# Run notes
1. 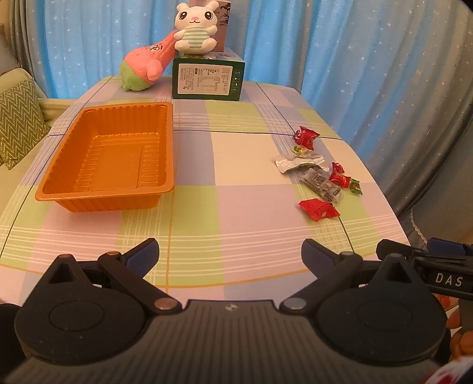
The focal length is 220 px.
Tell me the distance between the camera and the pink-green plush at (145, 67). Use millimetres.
555 millimetres.
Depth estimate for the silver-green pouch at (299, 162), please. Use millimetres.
About 434 millimetres.
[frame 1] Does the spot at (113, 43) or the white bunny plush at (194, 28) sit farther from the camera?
The spot at (113, 43), by depth.
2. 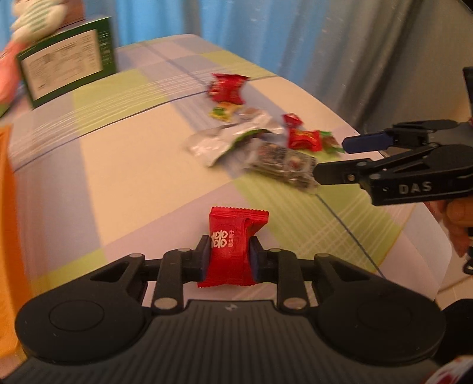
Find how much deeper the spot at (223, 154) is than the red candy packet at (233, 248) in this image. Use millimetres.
113 millimetres, approximately.
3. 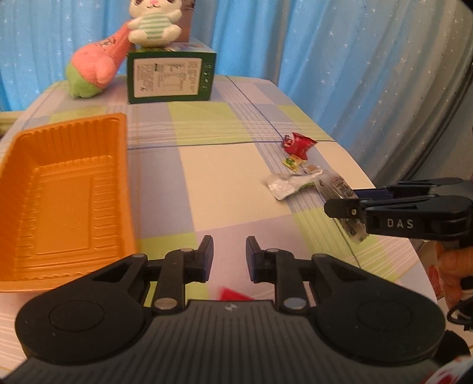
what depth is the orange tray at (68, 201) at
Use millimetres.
254 millimetres or so.
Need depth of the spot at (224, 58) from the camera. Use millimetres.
I'd estimate 763 millimetres.
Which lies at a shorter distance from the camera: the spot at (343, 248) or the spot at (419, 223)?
The spot at (419, 223), it seems.
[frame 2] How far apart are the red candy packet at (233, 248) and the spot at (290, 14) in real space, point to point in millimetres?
It comes to 912 millimetres.
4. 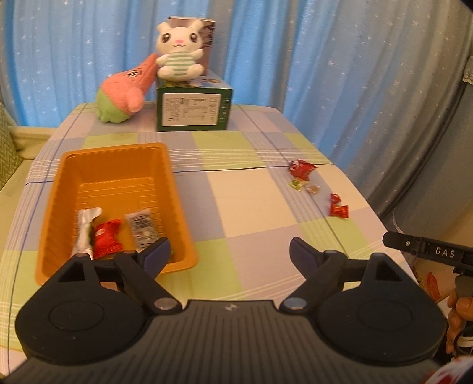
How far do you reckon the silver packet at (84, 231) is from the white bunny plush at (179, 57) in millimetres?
They're about 454 millimetres apart.
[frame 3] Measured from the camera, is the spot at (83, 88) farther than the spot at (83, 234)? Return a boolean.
true
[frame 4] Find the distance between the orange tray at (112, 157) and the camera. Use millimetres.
It's roughly 379 millimetres from the lens.
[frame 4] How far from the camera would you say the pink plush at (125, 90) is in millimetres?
Looks like 516 millimetres.
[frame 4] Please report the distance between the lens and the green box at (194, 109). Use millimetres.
Roughly 558 millimetres from the viewpoint.
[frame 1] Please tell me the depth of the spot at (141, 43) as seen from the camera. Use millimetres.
Around 782 millimetres.
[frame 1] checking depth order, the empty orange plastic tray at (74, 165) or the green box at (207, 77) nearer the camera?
The empty orange plastic tray is closer.
